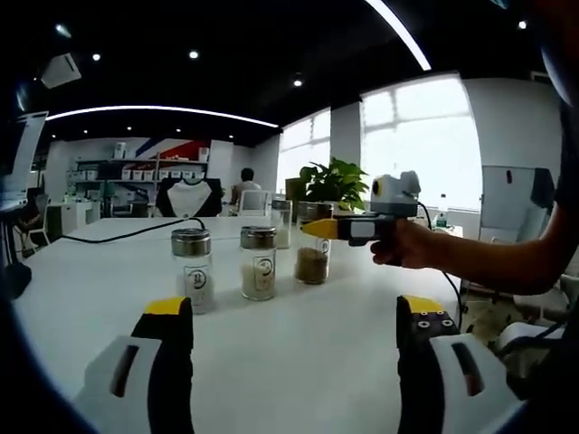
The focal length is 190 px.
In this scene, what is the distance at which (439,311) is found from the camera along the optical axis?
0.239ft

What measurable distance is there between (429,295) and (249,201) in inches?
98.85

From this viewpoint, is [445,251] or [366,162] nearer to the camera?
[445,251]

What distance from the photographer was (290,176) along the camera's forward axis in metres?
4.047

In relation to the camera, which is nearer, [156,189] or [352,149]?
[352,149]

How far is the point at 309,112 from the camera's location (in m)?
3.411

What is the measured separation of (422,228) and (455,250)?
0.067 meters

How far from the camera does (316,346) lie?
0.448ft

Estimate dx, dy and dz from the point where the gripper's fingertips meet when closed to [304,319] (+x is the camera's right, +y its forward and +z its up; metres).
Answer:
(0.011, 0.056, -0.058)

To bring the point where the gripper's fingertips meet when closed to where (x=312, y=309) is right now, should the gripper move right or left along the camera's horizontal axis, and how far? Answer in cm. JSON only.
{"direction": "right", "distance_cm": 2.2}

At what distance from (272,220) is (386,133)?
2.496 meters

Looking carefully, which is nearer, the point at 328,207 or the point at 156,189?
the point at 328,207

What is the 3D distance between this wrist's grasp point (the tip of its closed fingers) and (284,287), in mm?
146

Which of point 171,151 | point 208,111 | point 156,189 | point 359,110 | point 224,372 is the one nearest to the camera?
point 224,372

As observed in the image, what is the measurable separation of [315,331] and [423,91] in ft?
9.360

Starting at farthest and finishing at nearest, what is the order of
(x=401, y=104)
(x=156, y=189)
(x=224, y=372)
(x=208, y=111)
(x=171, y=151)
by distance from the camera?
1. (x=171, y=151)
2. (x=156, y=189)
3. (x=208, y=111)
4. (x=401, y=104)
5. (x=224, y=372)

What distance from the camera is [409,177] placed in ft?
0.781

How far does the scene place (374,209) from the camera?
0.947ft

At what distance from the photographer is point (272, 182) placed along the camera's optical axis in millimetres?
4568

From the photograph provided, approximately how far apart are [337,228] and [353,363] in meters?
0.165

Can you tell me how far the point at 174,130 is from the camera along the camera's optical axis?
13.332ft

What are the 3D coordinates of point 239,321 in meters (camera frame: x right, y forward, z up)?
(-0.058, 0.166, -0.107)

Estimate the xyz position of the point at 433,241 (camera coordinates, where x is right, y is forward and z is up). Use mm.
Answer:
(202, 224, -37)

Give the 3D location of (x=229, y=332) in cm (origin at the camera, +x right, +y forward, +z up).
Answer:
(-6.2, 14.5, -10.8)

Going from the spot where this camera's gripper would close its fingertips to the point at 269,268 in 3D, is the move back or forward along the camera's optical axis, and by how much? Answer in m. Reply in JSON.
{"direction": "forward", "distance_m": 0.092}

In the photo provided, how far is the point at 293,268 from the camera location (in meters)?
0.341

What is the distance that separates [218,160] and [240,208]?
3.005m
